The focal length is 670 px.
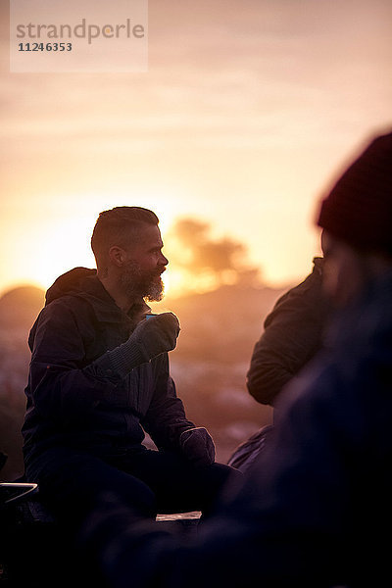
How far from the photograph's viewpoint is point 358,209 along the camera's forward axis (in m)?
0.99

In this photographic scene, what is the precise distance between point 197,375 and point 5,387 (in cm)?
528

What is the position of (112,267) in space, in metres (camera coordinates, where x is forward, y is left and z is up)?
(3.71, 0.46, 0.15)

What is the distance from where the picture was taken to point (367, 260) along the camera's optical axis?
1.00m

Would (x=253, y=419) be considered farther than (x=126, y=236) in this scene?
Yes

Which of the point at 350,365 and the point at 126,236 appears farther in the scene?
the point at 126,236

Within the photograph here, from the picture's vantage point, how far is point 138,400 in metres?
3.49

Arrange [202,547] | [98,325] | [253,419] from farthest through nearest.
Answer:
[253,419] > [98,325] > [202,547]

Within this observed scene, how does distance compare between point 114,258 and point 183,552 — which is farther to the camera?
point 114,258

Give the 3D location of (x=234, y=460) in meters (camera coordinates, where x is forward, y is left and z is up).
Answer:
(3.90, -0.22, -0.97)

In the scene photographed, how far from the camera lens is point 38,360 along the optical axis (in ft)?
10.2

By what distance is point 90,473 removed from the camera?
9.73ft

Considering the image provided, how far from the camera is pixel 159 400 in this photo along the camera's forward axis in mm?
3693

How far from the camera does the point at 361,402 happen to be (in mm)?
845

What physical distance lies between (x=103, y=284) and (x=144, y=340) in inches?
23.3

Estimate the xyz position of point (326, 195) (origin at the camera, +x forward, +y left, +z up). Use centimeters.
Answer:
(107, -21, 16)

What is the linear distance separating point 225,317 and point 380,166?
18.0m

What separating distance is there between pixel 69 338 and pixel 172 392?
832 millimetres

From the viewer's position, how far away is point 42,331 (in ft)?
10.5

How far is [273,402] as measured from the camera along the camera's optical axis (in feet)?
12.2

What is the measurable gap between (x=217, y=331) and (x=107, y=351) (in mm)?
13918

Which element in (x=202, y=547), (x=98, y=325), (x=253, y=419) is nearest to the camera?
(x=202, y=547)

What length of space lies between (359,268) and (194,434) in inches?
103
